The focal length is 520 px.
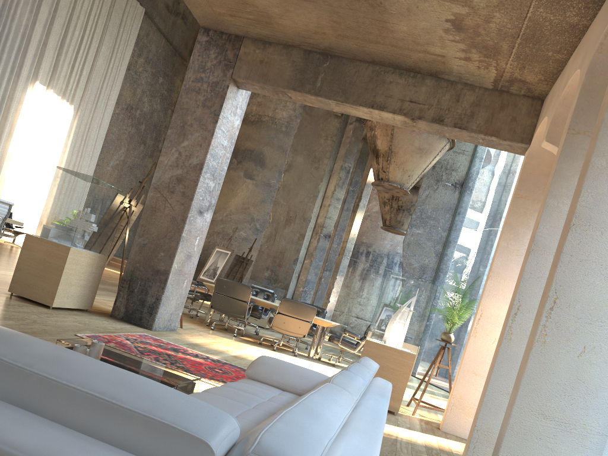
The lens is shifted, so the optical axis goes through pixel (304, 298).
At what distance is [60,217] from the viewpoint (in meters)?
44.9

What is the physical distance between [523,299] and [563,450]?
1327 mm

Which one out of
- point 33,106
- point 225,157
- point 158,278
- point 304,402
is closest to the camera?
point 304,402

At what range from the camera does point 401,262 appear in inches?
769

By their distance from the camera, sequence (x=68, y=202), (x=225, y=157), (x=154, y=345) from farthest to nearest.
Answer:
1. (x=68, y=202)
2. (x=225, y=157)
3. (x=154, y=345)

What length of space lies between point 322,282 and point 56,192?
37.5 meters

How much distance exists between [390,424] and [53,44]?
14600 millimetres

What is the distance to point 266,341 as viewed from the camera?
9639mm

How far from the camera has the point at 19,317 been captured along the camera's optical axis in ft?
15.7

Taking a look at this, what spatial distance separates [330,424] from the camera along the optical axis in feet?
3.79

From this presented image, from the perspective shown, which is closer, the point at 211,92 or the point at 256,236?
the point at 211,92

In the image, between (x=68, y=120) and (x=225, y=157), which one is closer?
(x=225, y=157)

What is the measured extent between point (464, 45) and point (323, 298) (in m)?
9.51

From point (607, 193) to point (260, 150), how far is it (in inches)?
734

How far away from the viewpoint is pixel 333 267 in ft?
47.0

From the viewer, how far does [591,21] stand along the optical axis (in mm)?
4320

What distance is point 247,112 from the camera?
20836 mm

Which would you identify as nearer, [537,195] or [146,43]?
[537,195]

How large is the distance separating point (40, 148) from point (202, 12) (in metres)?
11.0

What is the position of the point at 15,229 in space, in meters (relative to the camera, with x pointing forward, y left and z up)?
(15.12, 8.35, 2.00)

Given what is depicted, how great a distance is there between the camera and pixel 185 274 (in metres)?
6.95

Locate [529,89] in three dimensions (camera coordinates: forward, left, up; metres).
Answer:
(5.67, -2.46, 2.27)

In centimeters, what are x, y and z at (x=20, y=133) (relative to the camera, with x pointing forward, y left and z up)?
(1420, 771, 448)
